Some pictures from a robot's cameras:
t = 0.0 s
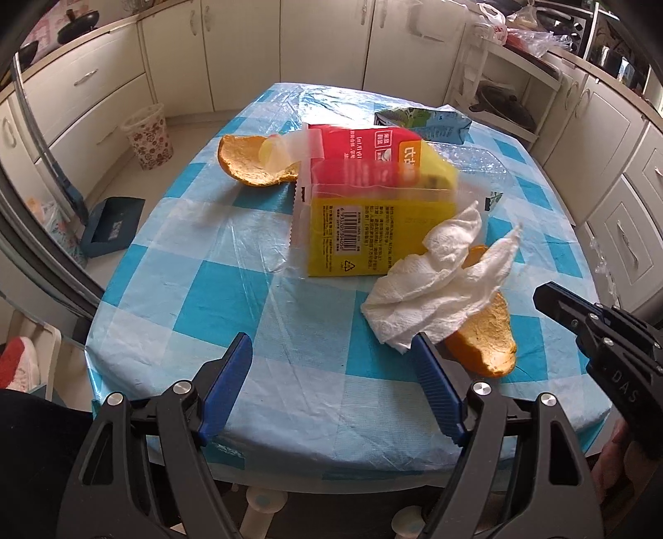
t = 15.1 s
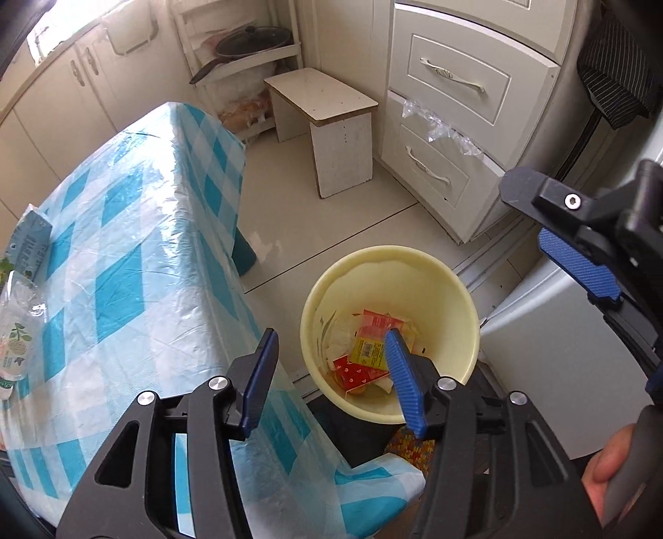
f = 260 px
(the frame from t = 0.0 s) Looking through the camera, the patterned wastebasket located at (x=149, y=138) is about 767mm away.
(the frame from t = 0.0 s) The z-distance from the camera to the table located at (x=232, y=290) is 158mm.
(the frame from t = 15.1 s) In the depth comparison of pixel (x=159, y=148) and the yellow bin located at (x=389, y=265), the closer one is pixel (x=159, y=148).
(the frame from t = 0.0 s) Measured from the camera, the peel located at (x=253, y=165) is 212mm away.
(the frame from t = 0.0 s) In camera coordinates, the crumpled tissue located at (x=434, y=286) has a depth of 132mm.
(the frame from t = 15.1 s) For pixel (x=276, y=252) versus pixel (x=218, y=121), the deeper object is pixel (x=276, y=252).
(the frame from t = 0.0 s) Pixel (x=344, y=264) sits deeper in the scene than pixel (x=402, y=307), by 27mm.
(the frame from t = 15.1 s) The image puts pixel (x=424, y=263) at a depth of 319mm.
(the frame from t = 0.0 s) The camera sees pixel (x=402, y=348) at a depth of 133mm.
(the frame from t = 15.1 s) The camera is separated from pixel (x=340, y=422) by 441mm.
